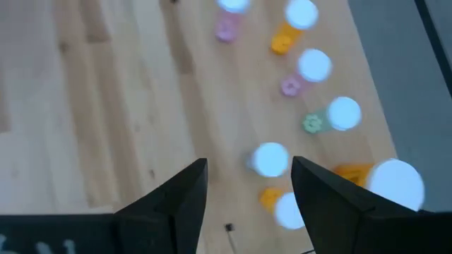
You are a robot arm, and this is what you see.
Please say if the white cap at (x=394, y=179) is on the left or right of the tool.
Right for the white cap at (x=394, y=179).
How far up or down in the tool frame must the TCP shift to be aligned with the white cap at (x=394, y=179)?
Go 4.2 cm down.
